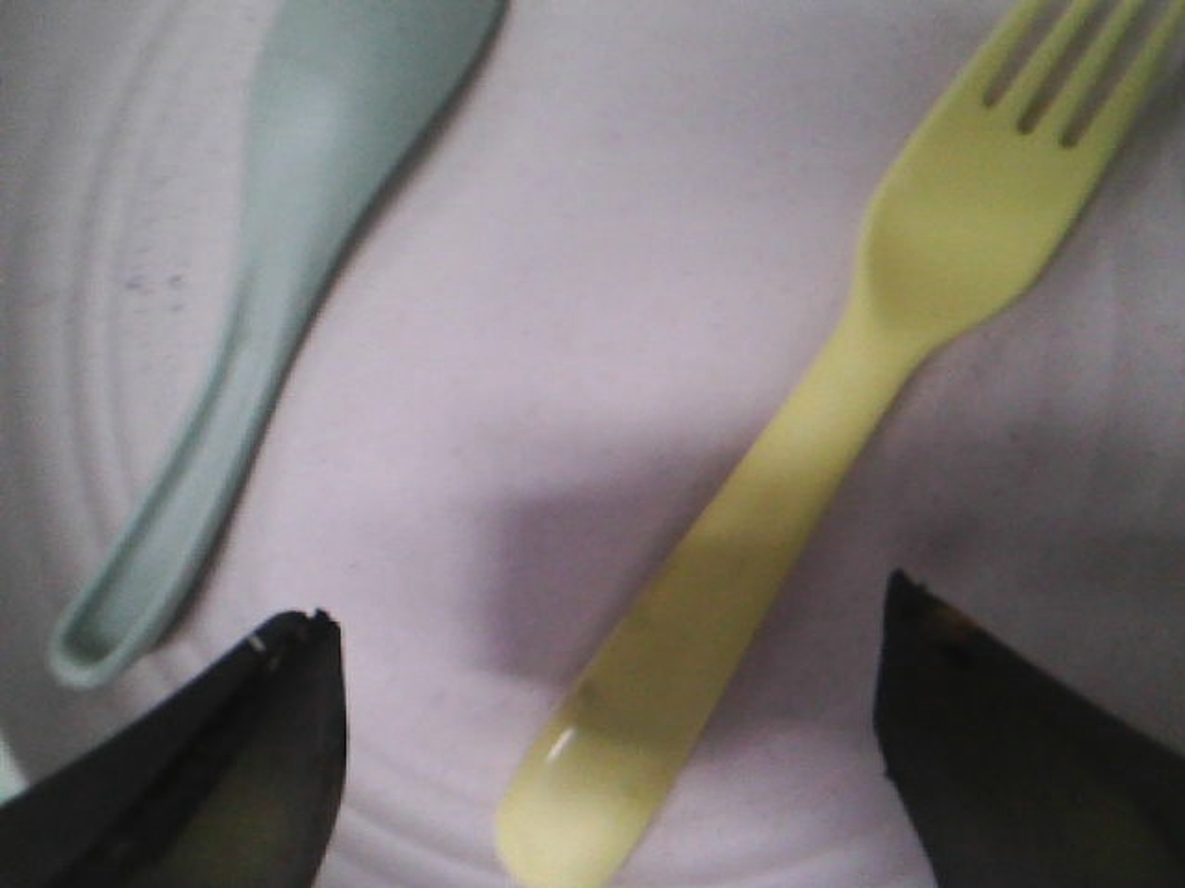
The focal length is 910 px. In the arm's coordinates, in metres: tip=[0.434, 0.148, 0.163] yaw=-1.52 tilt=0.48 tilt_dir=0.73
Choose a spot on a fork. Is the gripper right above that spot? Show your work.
Fork: pixel (982, 195)
Where the gripper would land: (665, 624)
Offset right in the image ≈ 0.048 m
Offset up in the image ≈ 0.065 m
Image right, in the arm's axes = (cos(yaw), sin(yaw)) = (cos(-1.52), sin(-1.52)) = (0.051, -0.999)
Image up, in the arm's axes = (-sin(yaw), cos(yaw)) = (0.999, 0.051)
Move = offset right × image right + offset up × image up = 0.048 × (0.051, -0.999) + 0.065 × (0.999, 0.051) = (0.067, -0.045) m
Target = tip + move = (0.434, 0.148) + (0.067, -0.045) = (0.501, 0.103) m
Length of the move = √(0.067² + (-0.045)²) = 0.081 m
Lined up (within 0.02 m)? 0.081 ≥ 0.02, so no
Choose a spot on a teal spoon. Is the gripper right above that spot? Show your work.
Teal spoon: pixel (356, 78)
Where the gripper would land: (665, 624)
Offset right in the image ≈ -0.048 m
Offset up in the image ≈ 0.091 m
Image right, in the arm's axes = (cos(yaw), sin(yaw)) = (cos(-1.52), sin(-1.52)) = (0.051, -0.999)
Image up, in the arm's axes = (-sin(yaw), cos(yaw)) = (0.999, 0.051)
Move = offset right × image right + offset up × image up = -0.048 × (0.051, -0.999) + 0.091 × (0.999, 0.051) = (0.088, 0.053) m
Target = tip + move = (0.434, 0.148) + (0.088, 0.053) = (0.522, 0.201) m
Length of the move = √(0.088² + 0.053²) = 0.103 m
Lined up (within 0.02 m)? 0.103 ≥ 0.02, so no
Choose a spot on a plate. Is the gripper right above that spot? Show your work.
Plate: pixel (569, 322)
Where the gripper would land: (665, 624)
Offset right in the image ≈ -0.017 m
Offset up in the image ≈ 0.050 m
Image right, in the arm's axes = (cos(yaw), sin(yaw)) = (cos(-1.52), sin(-1.52)) = (0.051, -0.999)
Image up, in the arm's axes = (-sin(yaw), cos(yaw)) = (0.999, 0.051)
Move = offset right × image right + offset up × image up = -0.017 × (0.051, -0.999) + 0.050 × (0.999, 0.051) = (0.049, 0.020) m
Target = tip + move = (0.434, 0.148) + (0.049, 0.020) = (0.483, 0.168) m
Length of the move = √(0.049² + 0.020²) = 0.053 m
Lined up (within 0.02 m)? 0.053 ≥ 0.02, so no
